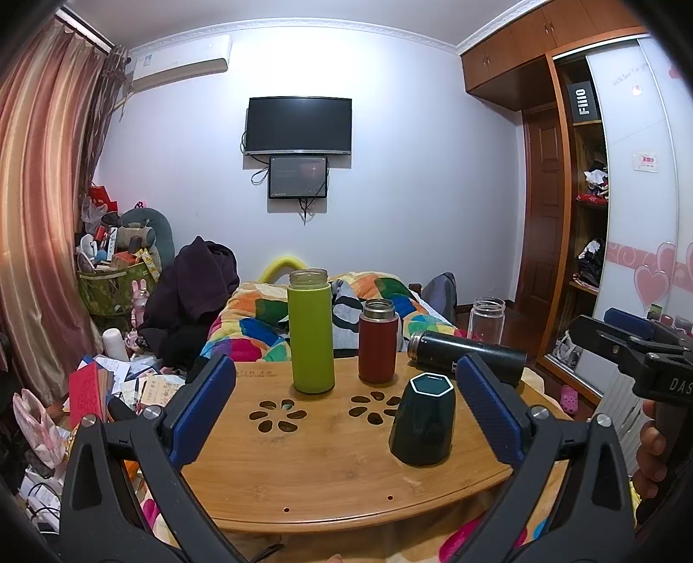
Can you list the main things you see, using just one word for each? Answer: Table, bottles, cup, blanket, curtain, television, wardrobe, books, gripper, hand
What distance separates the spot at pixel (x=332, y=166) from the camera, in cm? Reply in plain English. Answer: I'd estimate 176.8cm.
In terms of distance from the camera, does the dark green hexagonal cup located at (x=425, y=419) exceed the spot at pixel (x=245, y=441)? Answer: nope
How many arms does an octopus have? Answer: Eight arms
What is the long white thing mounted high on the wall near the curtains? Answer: It is an air conditioner.
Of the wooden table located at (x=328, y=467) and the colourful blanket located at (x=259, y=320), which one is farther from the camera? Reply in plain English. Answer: The colourful blanket is the farther one.
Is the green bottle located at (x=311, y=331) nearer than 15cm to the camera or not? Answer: nope
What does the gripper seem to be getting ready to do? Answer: It seems to be getting ready to pick up or rearrange the cups and bottles on the wooden table.
